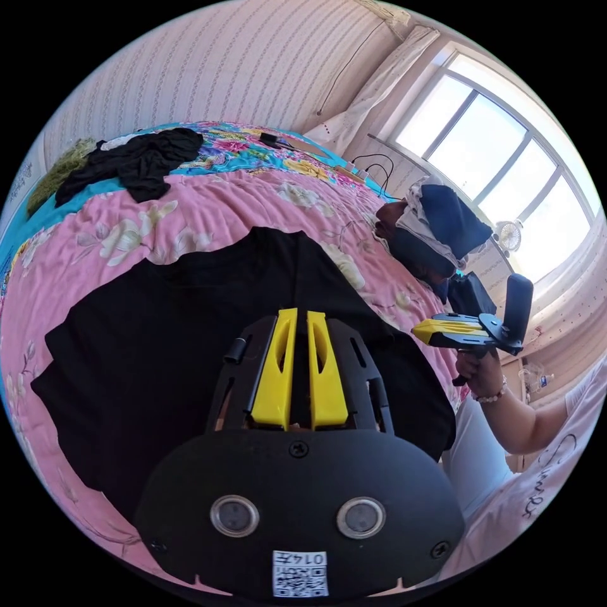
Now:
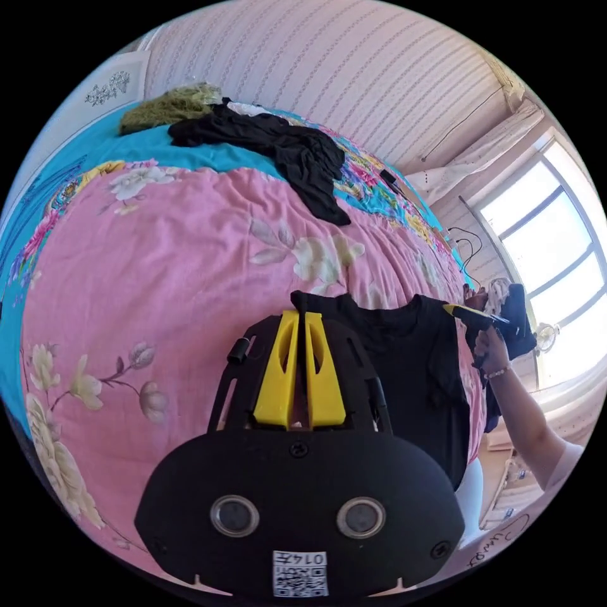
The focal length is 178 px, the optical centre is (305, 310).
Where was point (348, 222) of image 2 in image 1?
[167, 189]
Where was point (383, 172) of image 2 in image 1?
[262, 136]
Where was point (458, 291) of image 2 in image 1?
[370, 210]
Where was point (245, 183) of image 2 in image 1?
[85, 210]
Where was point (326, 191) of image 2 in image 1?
[154, 176]
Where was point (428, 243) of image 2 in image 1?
[320, 178]
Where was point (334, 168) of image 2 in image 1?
[187, 153]
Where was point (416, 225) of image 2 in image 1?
[303, 166]
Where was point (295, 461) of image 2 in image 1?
on the gripper
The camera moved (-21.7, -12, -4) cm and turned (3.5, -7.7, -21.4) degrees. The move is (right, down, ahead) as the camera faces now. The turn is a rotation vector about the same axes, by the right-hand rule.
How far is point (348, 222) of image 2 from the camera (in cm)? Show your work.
In image 1: (167, 189)
Lens distortion: too large to triangulate
Depth ≈ 32.0 cm
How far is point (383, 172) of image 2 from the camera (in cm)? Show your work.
In image 1: (262, 136)
Lens distortion: too large to triangulate
Depth ≈ 72.7 cm
